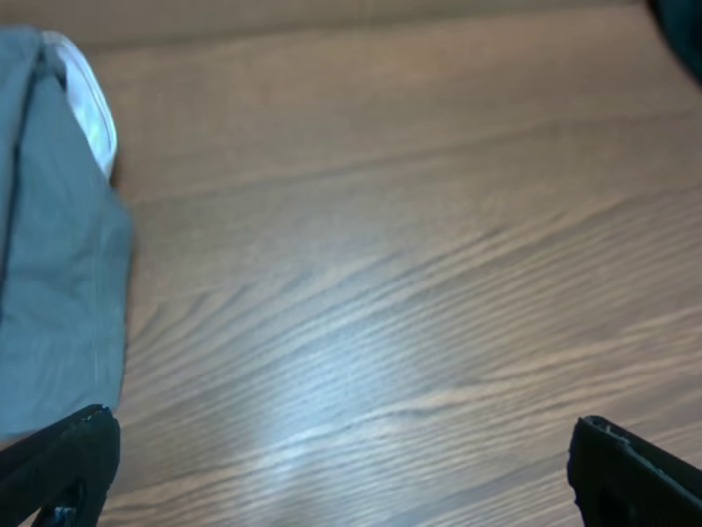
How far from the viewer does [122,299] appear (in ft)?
1.03

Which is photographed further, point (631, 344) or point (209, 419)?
point (631, 344)

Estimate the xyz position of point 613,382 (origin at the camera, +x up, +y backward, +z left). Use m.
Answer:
(-0.101, -0.401, -0.222)

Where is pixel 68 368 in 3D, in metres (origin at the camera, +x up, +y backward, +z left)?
(-0.063, -0.281, 0.169)

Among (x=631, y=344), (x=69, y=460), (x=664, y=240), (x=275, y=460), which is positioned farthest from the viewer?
(x=664, y=240)

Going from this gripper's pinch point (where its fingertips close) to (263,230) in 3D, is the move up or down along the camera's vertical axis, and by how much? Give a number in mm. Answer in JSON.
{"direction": "up", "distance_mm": 61}

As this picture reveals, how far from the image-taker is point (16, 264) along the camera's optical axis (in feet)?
0.89

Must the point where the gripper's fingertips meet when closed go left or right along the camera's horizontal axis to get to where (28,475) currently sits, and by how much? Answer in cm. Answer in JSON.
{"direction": "left", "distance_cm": 4.6}

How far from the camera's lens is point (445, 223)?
1.405 feet

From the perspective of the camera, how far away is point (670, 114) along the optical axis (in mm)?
537

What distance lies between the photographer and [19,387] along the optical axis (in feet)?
0.85

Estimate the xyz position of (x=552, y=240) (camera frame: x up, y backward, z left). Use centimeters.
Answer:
(2.1, -44.3, -18.7)

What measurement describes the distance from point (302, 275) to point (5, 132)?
21.5cm

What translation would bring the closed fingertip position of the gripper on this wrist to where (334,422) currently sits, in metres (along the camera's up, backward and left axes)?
(-0.082, -0.252, 0.011)

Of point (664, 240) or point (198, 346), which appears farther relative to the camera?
point (664, 240)

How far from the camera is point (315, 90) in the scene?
458 mm

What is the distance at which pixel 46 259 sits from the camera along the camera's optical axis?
0.28 meters

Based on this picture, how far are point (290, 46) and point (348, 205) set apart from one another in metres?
0.18

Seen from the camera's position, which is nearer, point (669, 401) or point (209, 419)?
point (209, 419)

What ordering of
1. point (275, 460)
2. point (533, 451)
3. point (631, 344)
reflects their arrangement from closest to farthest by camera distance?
1. point (275, 460)
2. point (533, 451)
3. point (631, 344)

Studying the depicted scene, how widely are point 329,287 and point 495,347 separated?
5.71 inches

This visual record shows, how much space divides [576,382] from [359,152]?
274 mm

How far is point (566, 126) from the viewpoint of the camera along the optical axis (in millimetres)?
500

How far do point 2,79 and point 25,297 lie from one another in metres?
0.13

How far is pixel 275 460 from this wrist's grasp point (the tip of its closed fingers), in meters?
0.26

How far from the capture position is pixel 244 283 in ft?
1.23

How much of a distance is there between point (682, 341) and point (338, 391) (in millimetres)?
318
